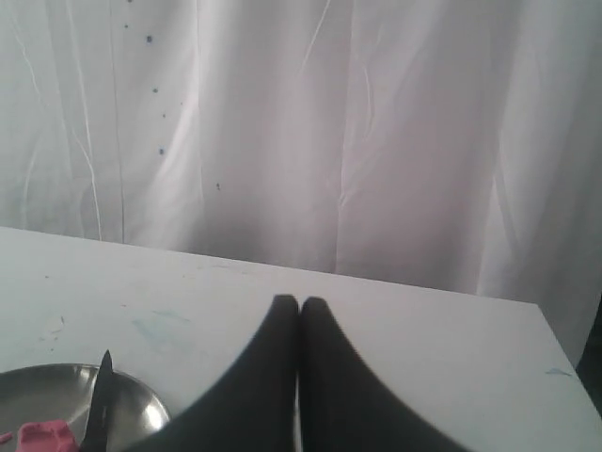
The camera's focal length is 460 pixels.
| nearer item, the point at <447, 375> vs the point at <370, 161> | The point at <447, 375>. |
| camera-to-point at <166, 407> distance | 485 mm. |
| farther item, the point at <161, 402> vs the point at <137, 54> | The point at <137, 54>. |
| the point at <62, 61> z-depth | 736 mm. |
| measured distance the point at <166, 407> to the point at <161, 402> | 24 mm. |
| measured depth of the point at <533, 311> | 667 mm. |
